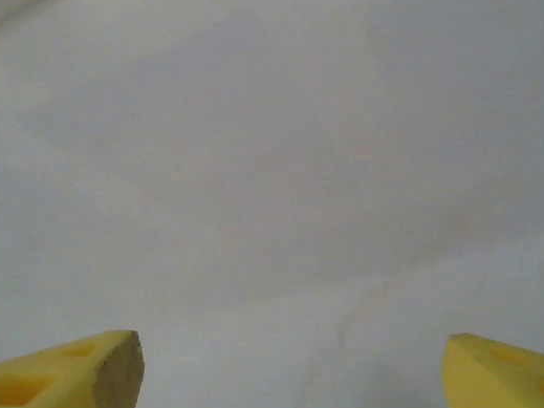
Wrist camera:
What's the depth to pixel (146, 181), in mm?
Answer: 307 millimeters
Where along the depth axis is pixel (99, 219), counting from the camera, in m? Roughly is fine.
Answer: 0.31 meters
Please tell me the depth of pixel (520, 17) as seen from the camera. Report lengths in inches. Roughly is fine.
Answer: 9 inches
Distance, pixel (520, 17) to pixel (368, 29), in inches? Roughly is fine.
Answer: 3 inches
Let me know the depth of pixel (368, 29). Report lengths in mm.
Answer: 270 millimeters
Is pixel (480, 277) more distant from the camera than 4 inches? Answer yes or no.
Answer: yes
